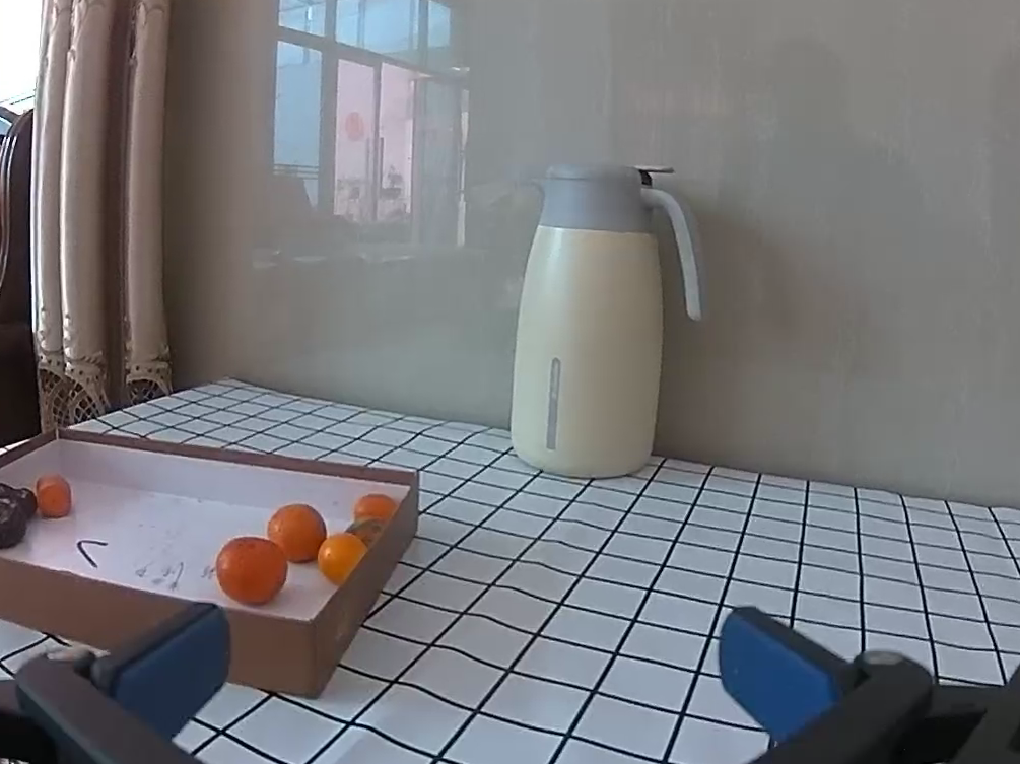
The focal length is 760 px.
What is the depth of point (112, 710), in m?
0.072
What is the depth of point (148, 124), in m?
0.845
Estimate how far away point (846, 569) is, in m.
0.498
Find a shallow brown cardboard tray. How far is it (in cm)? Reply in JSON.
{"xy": [112, 606], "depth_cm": 35.8}
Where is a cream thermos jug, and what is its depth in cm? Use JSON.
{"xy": [587, 327], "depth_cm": 62.6}
